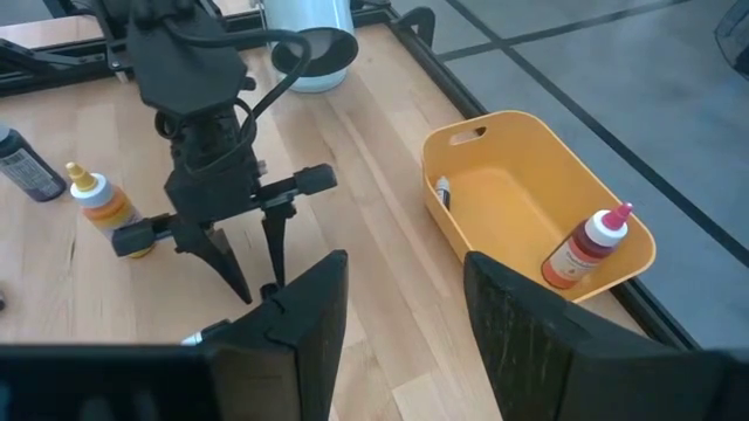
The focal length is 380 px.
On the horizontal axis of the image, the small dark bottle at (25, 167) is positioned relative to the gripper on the left.
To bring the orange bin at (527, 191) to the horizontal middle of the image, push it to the left.
